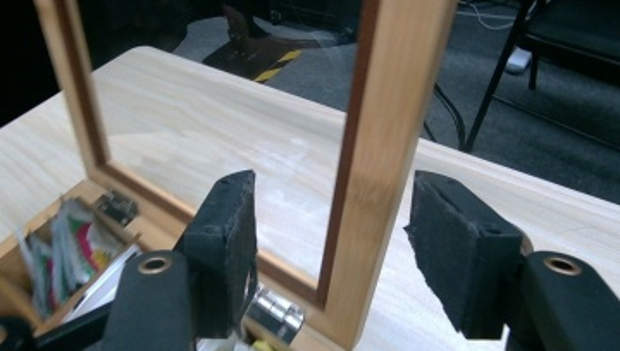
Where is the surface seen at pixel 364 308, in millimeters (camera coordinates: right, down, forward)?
(24, 59, 167)

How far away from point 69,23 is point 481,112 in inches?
44.13

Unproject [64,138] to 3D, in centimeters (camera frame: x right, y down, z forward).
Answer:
(-28.7, -4.3, 42.7)

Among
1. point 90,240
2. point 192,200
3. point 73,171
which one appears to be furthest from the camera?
point 73,171

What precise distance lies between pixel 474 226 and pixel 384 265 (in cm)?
23.6

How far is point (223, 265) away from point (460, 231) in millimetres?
46

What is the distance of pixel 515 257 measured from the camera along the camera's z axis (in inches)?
2.66

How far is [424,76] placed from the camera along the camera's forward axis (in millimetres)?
108

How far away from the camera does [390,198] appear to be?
5.21 inches

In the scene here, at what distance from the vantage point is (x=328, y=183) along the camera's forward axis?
0.164 meters

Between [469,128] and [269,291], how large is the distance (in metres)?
1.238

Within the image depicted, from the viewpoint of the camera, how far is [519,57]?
1.452 m

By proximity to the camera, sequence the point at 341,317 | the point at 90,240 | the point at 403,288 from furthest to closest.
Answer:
the point at 403,288 > the point at 90,240 > the point at 341,317

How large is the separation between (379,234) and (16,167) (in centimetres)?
43.7

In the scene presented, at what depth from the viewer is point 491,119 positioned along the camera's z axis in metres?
1.292

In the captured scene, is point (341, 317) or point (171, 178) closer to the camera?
point (341, 317)

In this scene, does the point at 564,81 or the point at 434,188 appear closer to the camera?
the point at 434,188

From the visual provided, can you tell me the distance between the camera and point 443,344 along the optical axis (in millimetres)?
252

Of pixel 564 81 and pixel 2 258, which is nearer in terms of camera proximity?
pixel 2 258

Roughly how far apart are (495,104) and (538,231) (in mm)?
1178

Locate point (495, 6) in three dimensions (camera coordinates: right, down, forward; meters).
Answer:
(0.877, -0.804, 1.777)

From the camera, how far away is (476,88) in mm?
1401

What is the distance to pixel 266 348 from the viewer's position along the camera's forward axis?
21.0 centimetres
